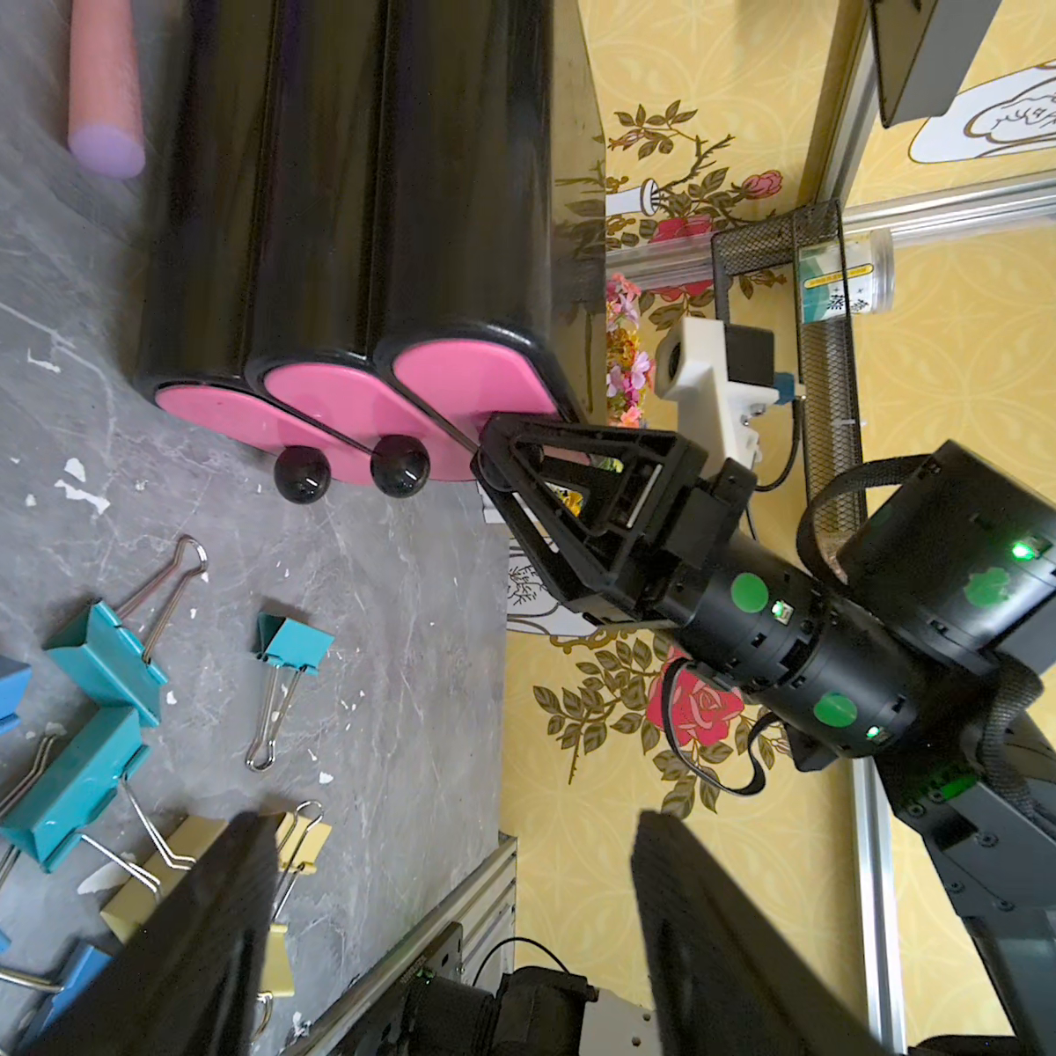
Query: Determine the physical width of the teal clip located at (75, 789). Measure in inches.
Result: 1.0 inches
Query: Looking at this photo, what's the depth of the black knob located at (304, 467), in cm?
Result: 31.1 centimeters
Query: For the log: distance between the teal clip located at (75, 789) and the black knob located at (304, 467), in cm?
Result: 16.3 centimeters
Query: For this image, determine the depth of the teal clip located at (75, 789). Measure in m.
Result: 0.212 meters
